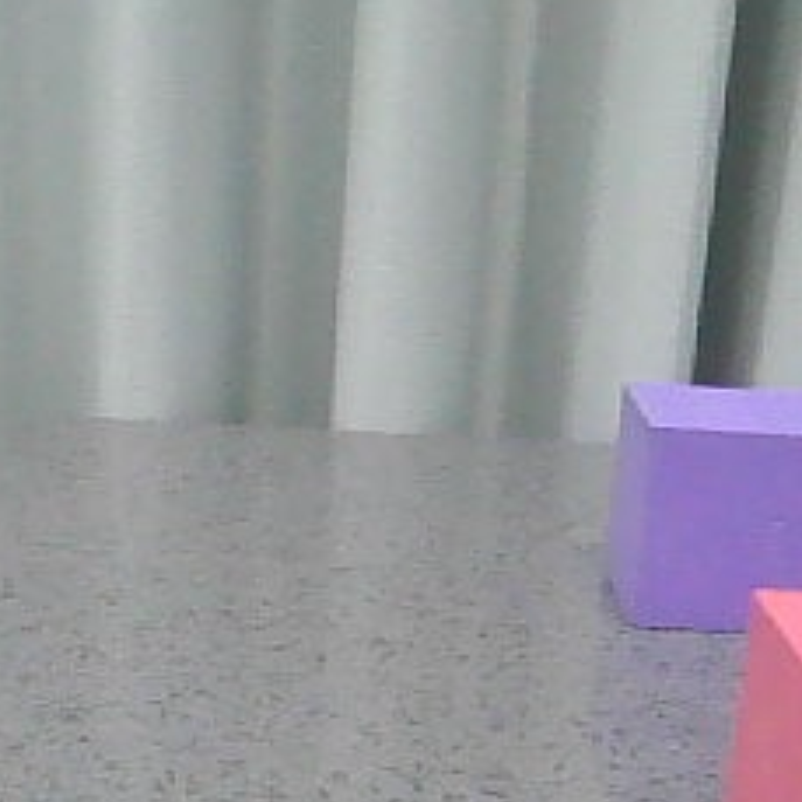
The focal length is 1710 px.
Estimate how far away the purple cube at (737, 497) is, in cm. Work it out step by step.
Real size ≈ 7.3 cm
Opposite edges: (732, 627), (743, 389)
Size in pixels = √((743 − 732)² + (627 − 389)²) = 238 px
Distance from the camera = focal length × real size ÷ size in pixels = 1710 × 7.3 ÷ 238 = 52.4 cm
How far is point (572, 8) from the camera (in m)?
0.676
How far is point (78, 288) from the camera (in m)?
0.699
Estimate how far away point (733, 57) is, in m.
0.685
